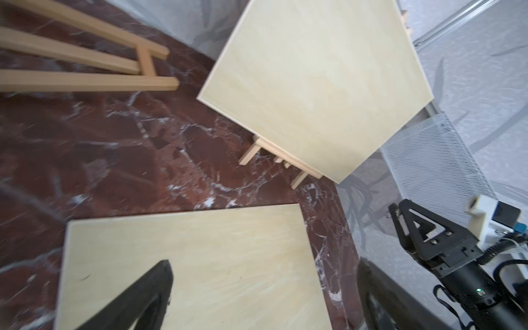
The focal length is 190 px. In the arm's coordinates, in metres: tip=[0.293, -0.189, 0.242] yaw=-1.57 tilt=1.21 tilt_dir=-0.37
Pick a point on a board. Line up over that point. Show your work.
Board: at (318, 78)
Spot straight below the gripper: (140, 285)
Gap right in the picture ~ 0.136 m
Gap up in the picture ~ 0.298 m
Picture right, in the arm's axes = (cos(yaw), sin(yaw)) = (cos(-1.57), sin(-1.57)) = (0.001, -1.000)
Picture up, in the arm's axes = (-sin(yaw), cos(yaw)) = (1.000, 0.001)
Move = gap right * picture right + gap up * picture up = 0.136 * (0.001, -1.000) + 0.298 * (1.000, 0.001) = (0.298, -0.136) m
New position = tip + move = (0.293, -0.189) + (0.298, -0.136) = (0.591, -0.325) m
Distance to move = sqrt(0.298**2 + (-0.136)**2) = 0.328 m
Already lined up (within 0.02 m)? 0.328 >= 0.02, so no
